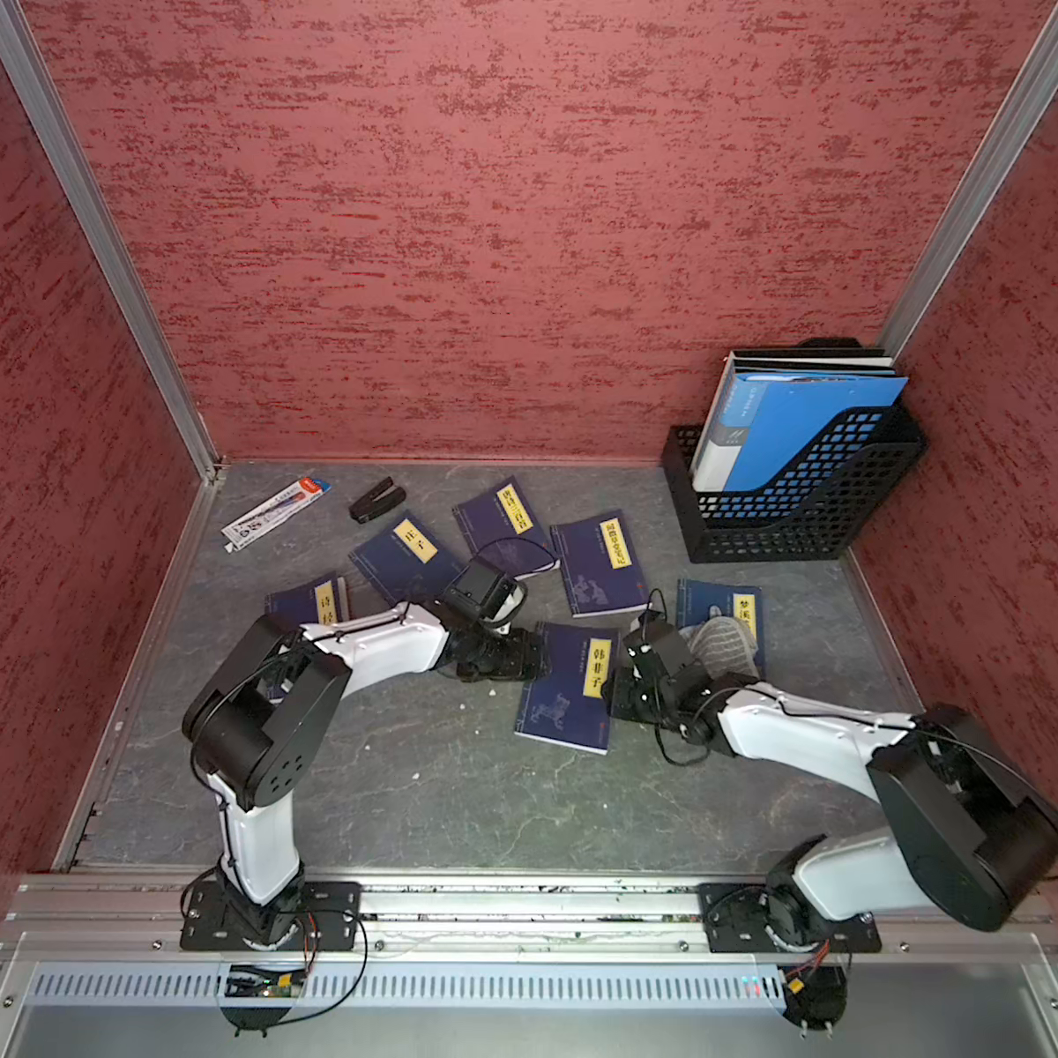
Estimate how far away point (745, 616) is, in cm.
100.8
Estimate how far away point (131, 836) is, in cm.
81.3
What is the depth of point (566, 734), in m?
0.89
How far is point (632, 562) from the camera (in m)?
1.07
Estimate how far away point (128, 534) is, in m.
1.00
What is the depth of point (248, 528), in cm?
111.9
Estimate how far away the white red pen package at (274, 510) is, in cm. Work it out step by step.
Opposite edges: (224, 541), (323, 478)
Real span ≈ 20.6 cm
Span in pixels = √((323 − 224)² + (541 − 478)²) = 117 px
Focal length ≈ 640 px
Distance from the camera = focal length × real span / span in pixels = 640 × 20.6 / 117 = 112.7 cm
